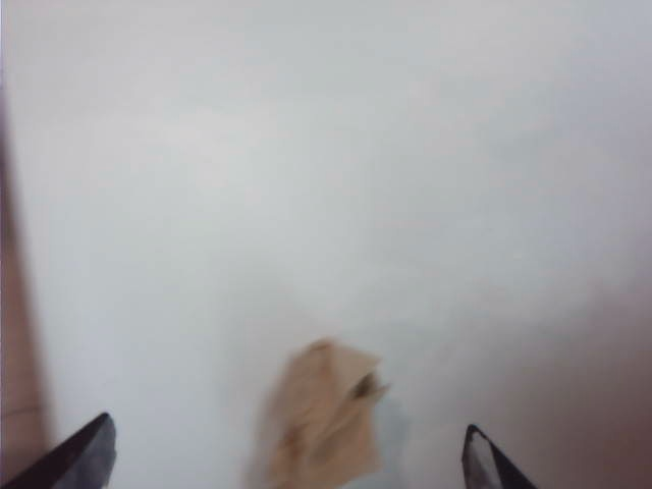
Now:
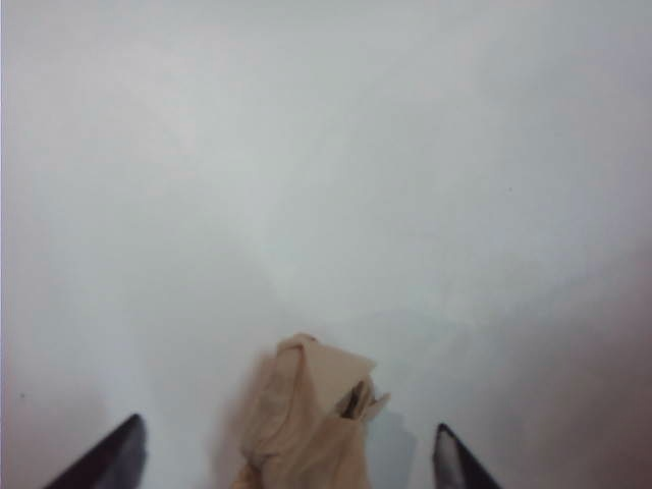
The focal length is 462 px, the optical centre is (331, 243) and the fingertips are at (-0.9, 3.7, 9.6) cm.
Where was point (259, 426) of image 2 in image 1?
[294, 404]
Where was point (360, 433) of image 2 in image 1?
[368, 410]
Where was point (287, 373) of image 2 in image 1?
[314, 366]
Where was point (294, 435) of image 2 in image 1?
[322, 410]
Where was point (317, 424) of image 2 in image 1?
[338, 402]
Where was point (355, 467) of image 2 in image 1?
[364, 435]
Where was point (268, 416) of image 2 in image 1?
[301, 397]
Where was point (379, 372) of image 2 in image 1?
[384, 366]
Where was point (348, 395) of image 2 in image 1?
[360, 383]
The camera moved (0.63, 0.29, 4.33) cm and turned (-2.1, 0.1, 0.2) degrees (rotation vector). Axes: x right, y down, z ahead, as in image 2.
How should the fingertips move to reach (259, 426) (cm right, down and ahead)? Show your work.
Same point in image 1: (294, 404)
Lens distortion: small
With the camera's turn undone = (294, 404) rotated by (2.1, -0.1, -0.2) degrees = (294, 385)
Parallax in y = 385 - 426 = -41 px
Pixels from centre = 385 - 243 = 142 px
Depth = (focal length * move down - pixels from centre * move ahead) / parallax = (462 * 0.29 - 142 * 4.33) / (-41) = (133.98 - 614.86) / (-41) = -480.88 / (-41) = 11.7 cm
Right of the camera = (x - centre x) * depth / focal length = (259 - 331) * 11.7 / 462 = -1.8 cm
Down from the camera = (y - centre y) * depth / focal length = (426 - 243) * 11.7 / 462 = 4.6 cm
Offset = (right, down, depth) - fingertips = (-1.8, 4.6, 11.7) - (-0.9, 3.7, 9.6) = (-0.9, 0.9, 2.1) cm
If I closed now, would that point be between the fingertips? no
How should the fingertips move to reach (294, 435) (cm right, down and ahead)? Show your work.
Same point in image 1: (322, 410)
Lens distortion: small
With the camera's turn undone = (322, 410) rotated by (2.1, -0.1, -0.2) degrees = (322, 391)
Parallax in y = 391 - 435 = -44 px
Pixels from centre = 391 - 243 = 148 px
Depth = (focal length * move down - pixels from centre * move ahead) / parallax = (462 * 0.29 - 148 * 4.33) / (-44) = (133.98 - 640.84) / (-44) = -506.86 / (-44) = 11.5 cm
Right of the camera = (x - centre x) * depth / focal length = (294 - 331) * 11.5 / 462 = -0.9 cm
Down from the camera = (y - centre y) * depth / focal length = (435 - 243) * 11.5 / 462 = 4.8 cm
Offset = (right, down, depth) - fingertips = (-0.9, 4.8, 11.5) - (-0.9, 3.7, 9.6) = (0.0, 1.1, 1.9) cm
If I closed now, would that point be between the fingertips? no
